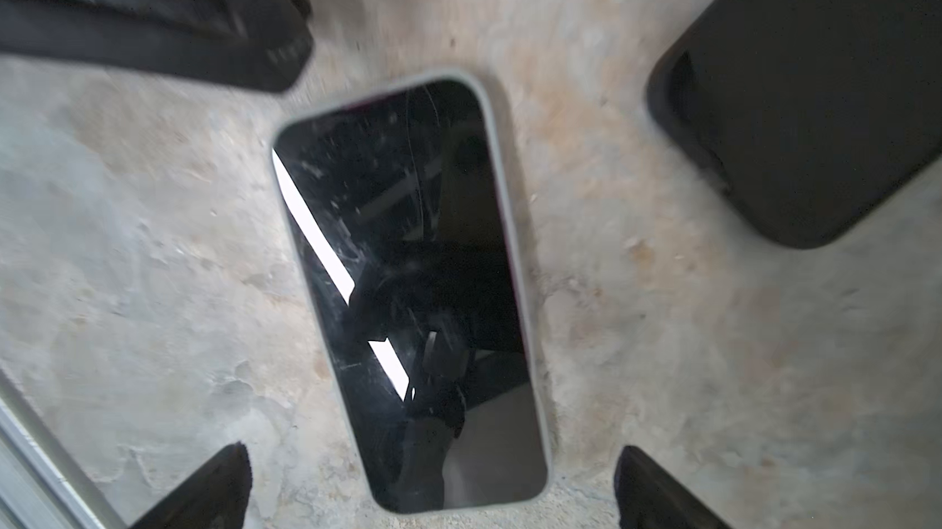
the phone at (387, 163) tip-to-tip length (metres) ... 0.149
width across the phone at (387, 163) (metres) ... 0.074
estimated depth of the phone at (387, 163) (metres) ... 0.120
